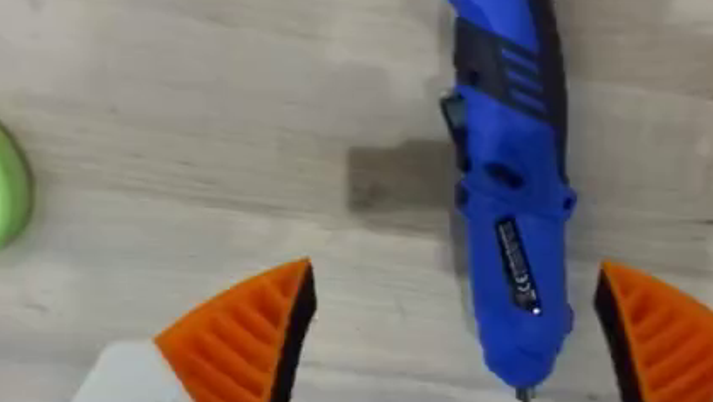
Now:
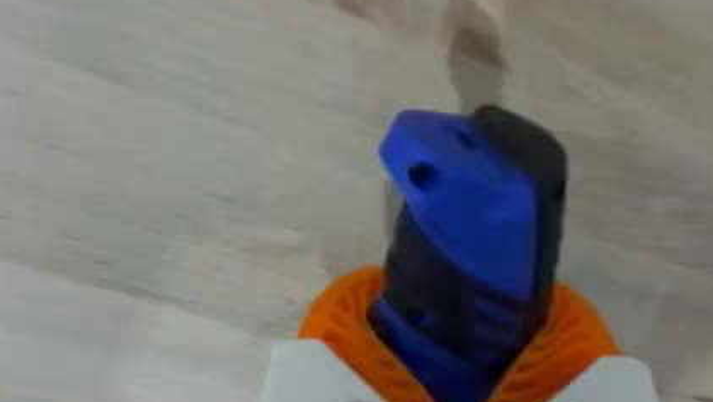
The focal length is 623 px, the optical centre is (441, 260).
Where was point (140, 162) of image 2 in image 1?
[236, 85]
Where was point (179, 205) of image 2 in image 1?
[266, 117]
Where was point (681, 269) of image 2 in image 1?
[659, 95]
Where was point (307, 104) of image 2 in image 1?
[351, 9]
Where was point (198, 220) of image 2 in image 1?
[281, 128]
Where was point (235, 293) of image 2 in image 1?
[314, 192]
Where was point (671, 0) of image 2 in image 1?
out of view
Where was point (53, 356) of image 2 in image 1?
[175, 287]
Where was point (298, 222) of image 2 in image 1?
[356, 113]
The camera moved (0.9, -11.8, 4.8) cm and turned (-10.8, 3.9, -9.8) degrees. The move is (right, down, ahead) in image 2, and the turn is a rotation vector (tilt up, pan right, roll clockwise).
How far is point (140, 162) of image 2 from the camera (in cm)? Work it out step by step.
In image 1: (236, 85)
Lens distortion: small
Corrected for the turn = (236, 85) rotated by (10.8, -3.9, 9.8) degrees = (216, -97)
Disparity in y = -97 − 162 = -259 px
Pixels from centre = -97 − 260 = -357 px
Depth = (focal length × move down − pixels from centre × move ahead) ÷ disparity = (623 × (-11.8) − (-357) × 4.8) ÷ (-259) = (-7351.4 − (-1713.6)) ÷ (-259) = -5637.8 ÷ (-259) = 21.8 cm
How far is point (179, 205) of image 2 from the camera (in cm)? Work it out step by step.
In image 1: (266, 117)
Lens distortion: small
Corrected for the turn = (266, 117) rotated by (10.8, -3.9, 9.8) degrees = (246, -53)
Disparity in y = -53 − 205 = -258 px
Pixels from centre = -53 − 260 = -313 px
Depth = (focal length × move down − pixels from centre × move ahead) ÷ disparity = (623 × (-11.8) − (-313) × 4.8) ÷ (-258) = (-7351.4 − (-1502.4)) ÷ (-258) = -5849 ÷ (-258) = 22.7 cm
